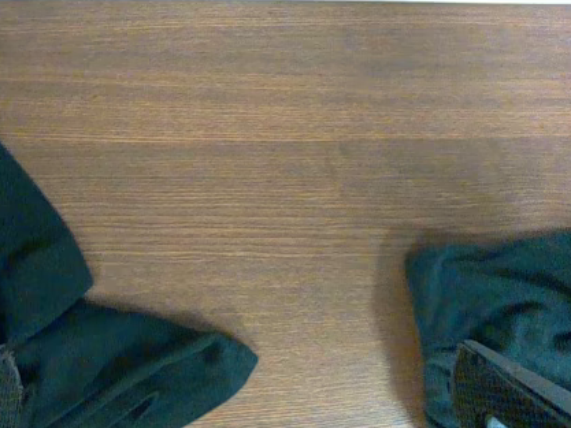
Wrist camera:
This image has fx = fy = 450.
Measured from the camera, the cloth seen at (563, 305) is 14 inches away.
Relative to the gripper, the cloth seen at (563, 305) is on the right.
